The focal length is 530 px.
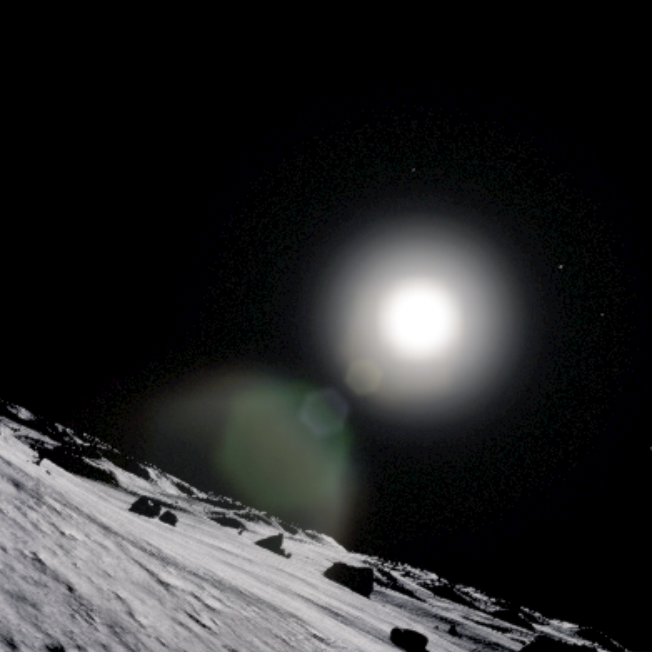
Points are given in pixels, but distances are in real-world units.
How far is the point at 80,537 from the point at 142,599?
4295mm

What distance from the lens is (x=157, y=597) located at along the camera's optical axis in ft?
51.1

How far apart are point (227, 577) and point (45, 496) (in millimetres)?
10754

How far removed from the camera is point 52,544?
15.3 metres

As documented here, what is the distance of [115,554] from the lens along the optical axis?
58.9 feet

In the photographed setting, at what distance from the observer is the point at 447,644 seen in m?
67.0

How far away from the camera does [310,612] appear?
30365 mm

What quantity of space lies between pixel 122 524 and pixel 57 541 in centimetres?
1204

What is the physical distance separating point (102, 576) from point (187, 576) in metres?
7.22

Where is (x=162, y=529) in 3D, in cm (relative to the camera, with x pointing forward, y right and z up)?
(4826, -1516, -1956)

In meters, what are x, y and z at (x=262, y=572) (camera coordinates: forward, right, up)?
(45.25, -5.59, -22.51)

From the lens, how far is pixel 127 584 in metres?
15.3

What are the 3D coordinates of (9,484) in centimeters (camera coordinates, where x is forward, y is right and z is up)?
(1960, -1168, -612)

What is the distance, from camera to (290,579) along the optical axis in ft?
170

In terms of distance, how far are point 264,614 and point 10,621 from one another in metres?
14.4

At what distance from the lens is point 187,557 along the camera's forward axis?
27442 mm

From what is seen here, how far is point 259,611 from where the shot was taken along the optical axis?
21882mm
